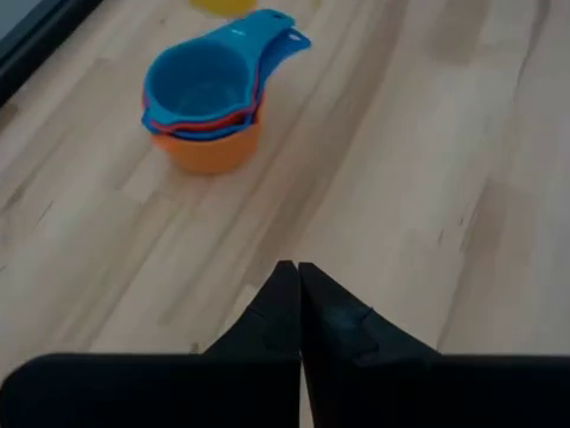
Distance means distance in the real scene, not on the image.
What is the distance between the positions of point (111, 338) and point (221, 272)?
0.275 feet

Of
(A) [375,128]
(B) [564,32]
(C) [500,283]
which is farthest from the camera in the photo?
(B) [564,32]

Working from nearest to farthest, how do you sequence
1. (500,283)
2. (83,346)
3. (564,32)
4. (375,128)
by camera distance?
(83,346)
(500,283)
(375,128)
(564,32)

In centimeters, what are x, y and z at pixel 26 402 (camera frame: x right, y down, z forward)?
(-2.4, 1.7, 3.4)

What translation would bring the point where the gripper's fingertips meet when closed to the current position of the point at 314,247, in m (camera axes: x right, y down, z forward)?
(0.016, 0.005, 0.172)

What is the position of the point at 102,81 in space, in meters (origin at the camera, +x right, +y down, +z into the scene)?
(-0.159, -0.115, 0.327)

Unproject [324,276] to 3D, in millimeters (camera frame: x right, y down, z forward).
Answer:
(10, 16, 96)

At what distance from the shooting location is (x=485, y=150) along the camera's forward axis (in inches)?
12.81

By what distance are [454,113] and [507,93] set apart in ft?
0.192

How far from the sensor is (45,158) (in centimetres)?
29.4

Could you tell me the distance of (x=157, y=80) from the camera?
25.2cm

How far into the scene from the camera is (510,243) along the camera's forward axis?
0.295 meters

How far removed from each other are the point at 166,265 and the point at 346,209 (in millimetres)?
139

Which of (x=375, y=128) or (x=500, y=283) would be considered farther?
(x=375, y=128)

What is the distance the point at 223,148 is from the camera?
10.22 inches

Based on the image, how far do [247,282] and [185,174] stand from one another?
0.098 m

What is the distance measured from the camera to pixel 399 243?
0.288 meters

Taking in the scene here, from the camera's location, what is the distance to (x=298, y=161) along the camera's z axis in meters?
0.309

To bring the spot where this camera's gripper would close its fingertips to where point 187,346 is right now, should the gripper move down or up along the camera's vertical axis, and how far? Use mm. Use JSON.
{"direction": "down", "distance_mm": 67}

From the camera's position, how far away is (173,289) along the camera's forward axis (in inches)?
10.33

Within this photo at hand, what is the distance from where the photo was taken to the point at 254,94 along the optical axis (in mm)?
252

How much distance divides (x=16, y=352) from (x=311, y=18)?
36.7 cm

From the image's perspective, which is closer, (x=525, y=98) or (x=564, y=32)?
(x=525, y=98)

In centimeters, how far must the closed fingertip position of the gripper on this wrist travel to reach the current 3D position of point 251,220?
18.0

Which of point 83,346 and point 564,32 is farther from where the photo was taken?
point 564,32

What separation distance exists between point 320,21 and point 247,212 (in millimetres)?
209

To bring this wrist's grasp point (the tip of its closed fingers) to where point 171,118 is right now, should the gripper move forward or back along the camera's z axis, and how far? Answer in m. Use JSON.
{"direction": "forward", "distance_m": 0.128}
